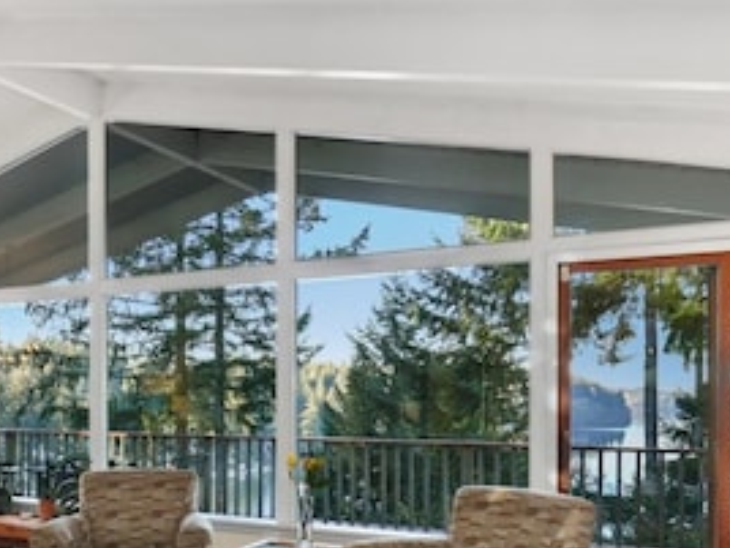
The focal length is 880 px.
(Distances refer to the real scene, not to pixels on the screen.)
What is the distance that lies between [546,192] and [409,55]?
1.23m

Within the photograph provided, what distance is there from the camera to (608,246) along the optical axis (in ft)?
16.0

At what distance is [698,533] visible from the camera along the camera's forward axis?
4.66 m

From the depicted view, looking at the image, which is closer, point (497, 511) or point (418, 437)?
point (497, 511)

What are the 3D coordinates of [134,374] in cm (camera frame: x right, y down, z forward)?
(-164, 71, 605)

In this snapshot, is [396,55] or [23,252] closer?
[396,55]

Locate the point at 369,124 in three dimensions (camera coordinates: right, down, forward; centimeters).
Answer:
(-1, -86, 540)

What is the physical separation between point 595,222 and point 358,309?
4.58ft

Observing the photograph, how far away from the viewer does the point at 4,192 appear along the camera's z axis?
6601 millimetres

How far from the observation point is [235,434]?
5.74m

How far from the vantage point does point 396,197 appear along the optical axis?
5.42 meters

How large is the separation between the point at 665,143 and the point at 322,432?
8.03ft

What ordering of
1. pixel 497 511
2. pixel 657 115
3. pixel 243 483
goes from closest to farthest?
pixel 497 511
pixel 657 115
pixel 243 483

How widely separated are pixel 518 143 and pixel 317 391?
185cm

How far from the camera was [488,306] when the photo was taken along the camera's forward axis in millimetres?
5145

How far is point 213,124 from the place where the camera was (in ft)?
18.9

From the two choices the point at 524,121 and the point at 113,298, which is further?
the point at 113,298

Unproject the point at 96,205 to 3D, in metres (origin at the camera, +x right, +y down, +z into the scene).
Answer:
(-1.92, -0.49, 6.14)

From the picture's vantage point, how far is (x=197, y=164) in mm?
5968

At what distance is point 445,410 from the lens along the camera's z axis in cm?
522

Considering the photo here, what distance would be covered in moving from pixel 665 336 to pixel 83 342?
3.84 meters

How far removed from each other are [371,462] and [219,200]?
1986mm

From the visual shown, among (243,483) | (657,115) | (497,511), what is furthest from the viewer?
(243,483)
